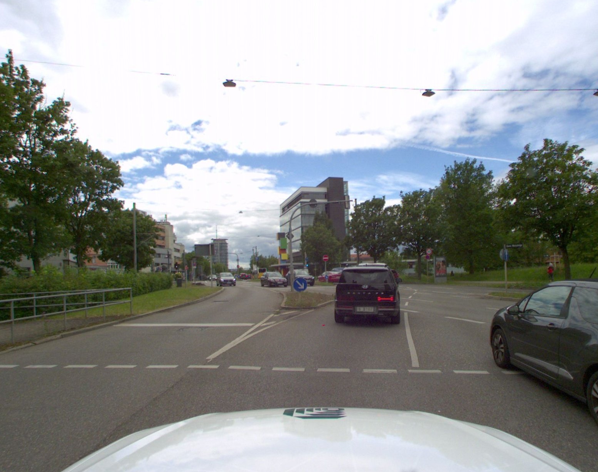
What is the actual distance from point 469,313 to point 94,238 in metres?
32.6

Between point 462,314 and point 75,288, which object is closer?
point 462,314

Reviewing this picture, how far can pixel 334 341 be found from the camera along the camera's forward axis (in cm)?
833

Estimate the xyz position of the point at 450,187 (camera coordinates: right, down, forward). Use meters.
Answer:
(17.17, -5.36, 42.49)

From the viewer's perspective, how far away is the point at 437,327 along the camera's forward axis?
10.3 meters

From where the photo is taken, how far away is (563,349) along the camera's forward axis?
3987mm

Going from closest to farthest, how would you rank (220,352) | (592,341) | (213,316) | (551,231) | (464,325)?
(592,341), (220,352), (464,325), (213,316), (551,231)

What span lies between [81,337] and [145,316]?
3.48 meters

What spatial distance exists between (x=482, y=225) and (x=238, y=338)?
36480 mm

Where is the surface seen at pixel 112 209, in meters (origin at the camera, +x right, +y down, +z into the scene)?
(-16.22, -2.18, 33.24)

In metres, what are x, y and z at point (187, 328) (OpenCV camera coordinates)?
(-3.20, 2.65, 10.72)

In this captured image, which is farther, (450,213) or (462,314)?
(450,213)

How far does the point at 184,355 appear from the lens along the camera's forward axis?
7017mm

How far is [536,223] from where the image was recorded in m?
23.2

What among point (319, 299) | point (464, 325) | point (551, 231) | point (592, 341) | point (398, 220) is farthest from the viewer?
point (398, 220)

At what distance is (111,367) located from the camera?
632 cm

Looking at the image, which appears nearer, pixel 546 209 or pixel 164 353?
pixel 164 353

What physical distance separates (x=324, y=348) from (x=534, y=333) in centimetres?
395

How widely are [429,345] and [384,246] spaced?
37.1 meters

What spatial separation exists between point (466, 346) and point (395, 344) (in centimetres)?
149

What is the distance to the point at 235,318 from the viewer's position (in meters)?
12.9

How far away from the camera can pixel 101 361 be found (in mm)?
6721

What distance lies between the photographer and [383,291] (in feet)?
31.7
